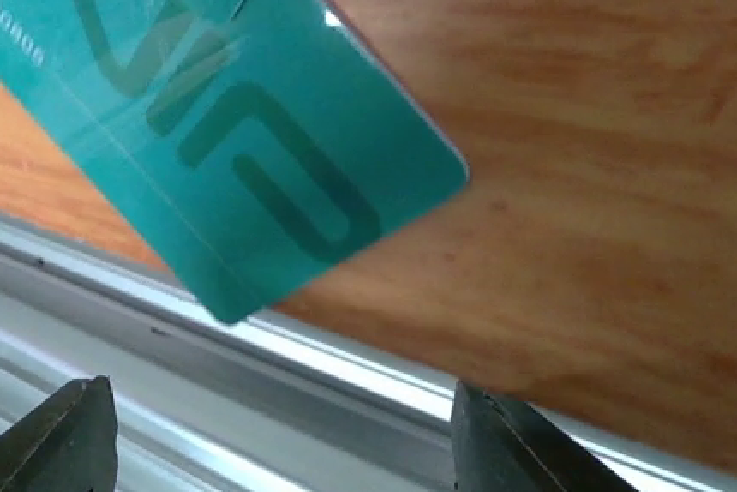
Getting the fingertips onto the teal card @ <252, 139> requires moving 4 millimetres to the left, 41 millimetres up and 3 millimetres forward.
